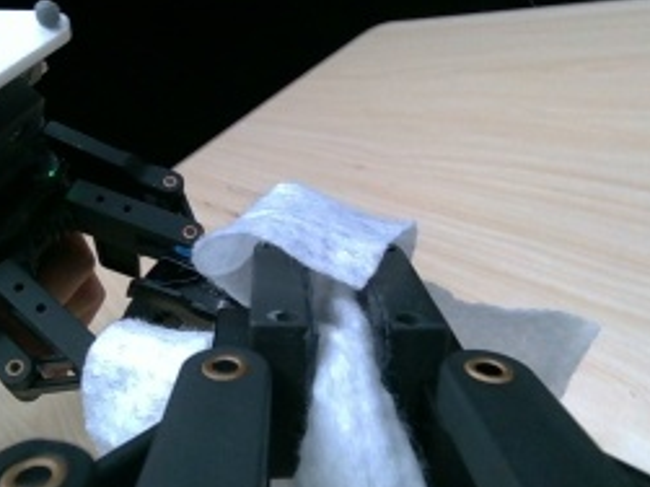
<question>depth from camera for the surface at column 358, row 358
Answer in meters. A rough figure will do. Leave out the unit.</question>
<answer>0.08</answer>
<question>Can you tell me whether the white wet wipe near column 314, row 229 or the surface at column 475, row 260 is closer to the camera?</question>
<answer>white wet wipe near column 314, row 229</answer>
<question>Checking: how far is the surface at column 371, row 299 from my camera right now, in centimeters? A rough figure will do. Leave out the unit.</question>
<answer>9</answer>
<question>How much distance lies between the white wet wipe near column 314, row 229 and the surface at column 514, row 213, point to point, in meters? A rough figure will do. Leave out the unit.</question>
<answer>0.23</answer>
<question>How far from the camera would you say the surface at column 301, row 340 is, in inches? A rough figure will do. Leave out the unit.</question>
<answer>3</answer>
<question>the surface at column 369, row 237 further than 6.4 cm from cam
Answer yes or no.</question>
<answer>yes</answer>
